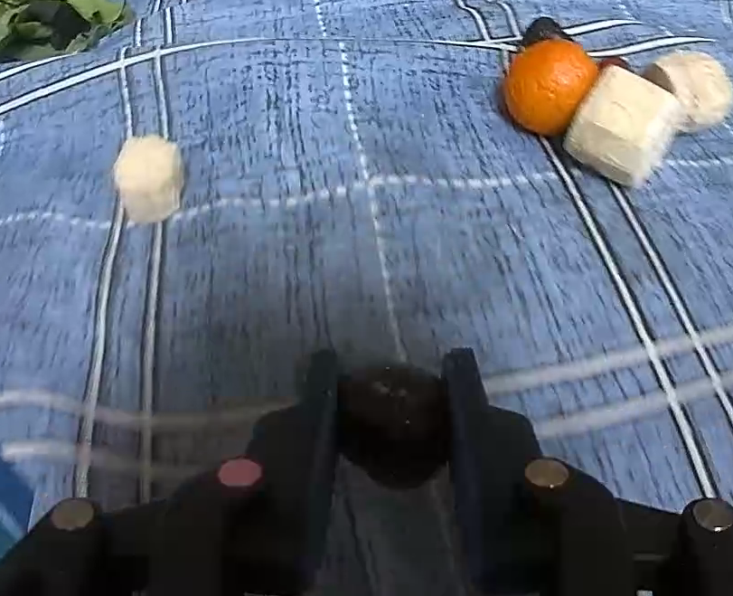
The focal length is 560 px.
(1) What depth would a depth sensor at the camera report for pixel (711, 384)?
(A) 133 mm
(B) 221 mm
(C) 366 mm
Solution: (A) 133 mm
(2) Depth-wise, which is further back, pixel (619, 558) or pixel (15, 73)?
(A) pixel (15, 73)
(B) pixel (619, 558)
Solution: (A) pixel (15, 73)
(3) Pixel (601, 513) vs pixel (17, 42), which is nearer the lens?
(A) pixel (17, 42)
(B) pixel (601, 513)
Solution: (B) pixel (601, 513)
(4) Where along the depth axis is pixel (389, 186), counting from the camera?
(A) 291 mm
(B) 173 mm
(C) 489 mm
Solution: (B) 173 mm
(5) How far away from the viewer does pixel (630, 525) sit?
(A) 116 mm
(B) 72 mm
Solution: (B) 72 mm
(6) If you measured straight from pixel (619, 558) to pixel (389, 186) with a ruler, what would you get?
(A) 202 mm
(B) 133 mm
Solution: (B) 133 mm
